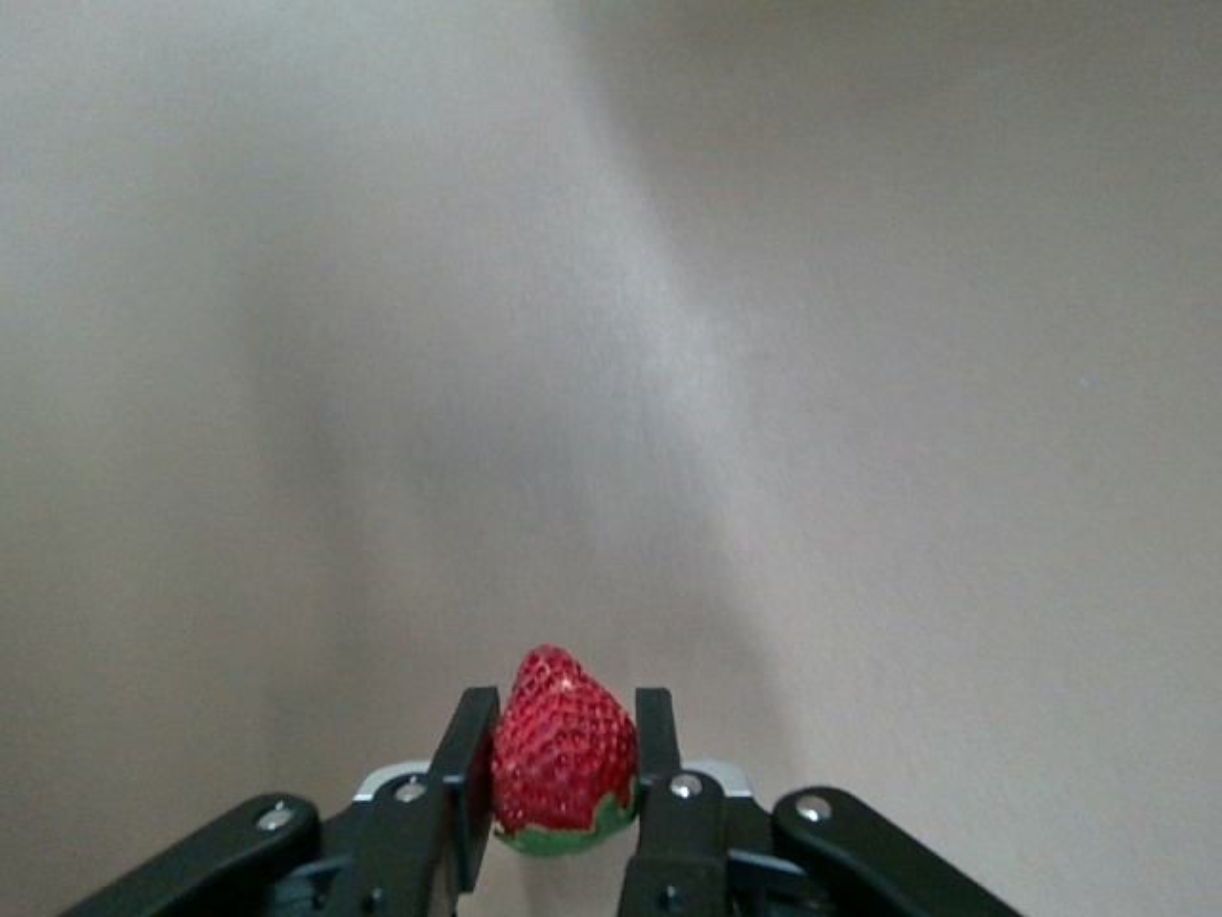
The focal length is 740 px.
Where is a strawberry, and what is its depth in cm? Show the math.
Location: (566, 736)
Edge pixels: (563, 650), (563, 853)
Size in the image = 853 - 650 = 203 px
Real size: about 3.9 cm
Depth = focal length * real size / size in the image = 740 * 3.9 / 203 = 14.2 cm
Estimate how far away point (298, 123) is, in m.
0.270
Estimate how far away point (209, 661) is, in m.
0.212
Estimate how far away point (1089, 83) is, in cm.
22.4
